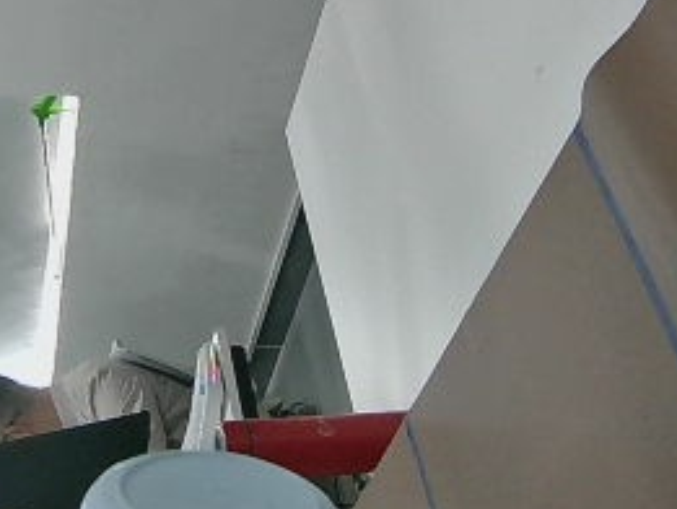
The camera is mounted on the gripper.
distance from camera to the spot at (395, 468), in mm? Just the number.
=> 1153
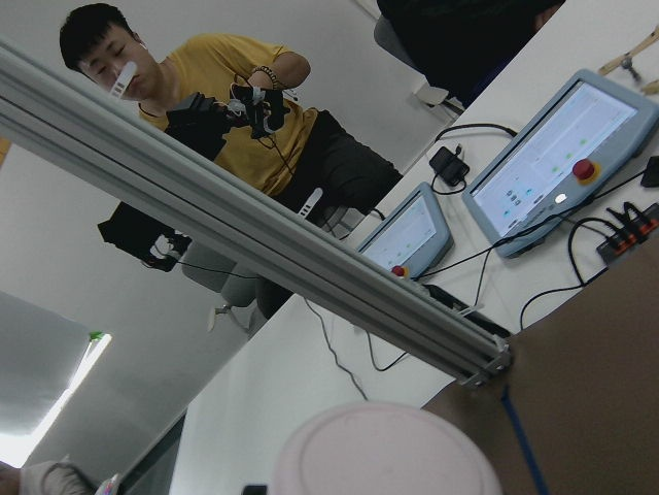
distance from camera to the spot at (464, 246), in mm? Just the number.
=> 894
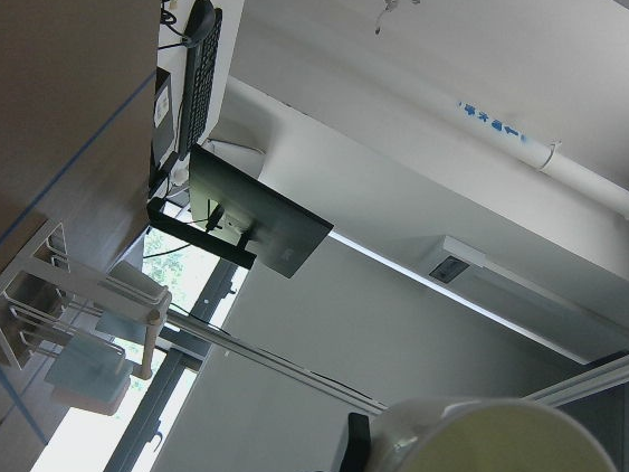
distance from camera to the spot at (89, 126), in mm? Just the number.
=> 630
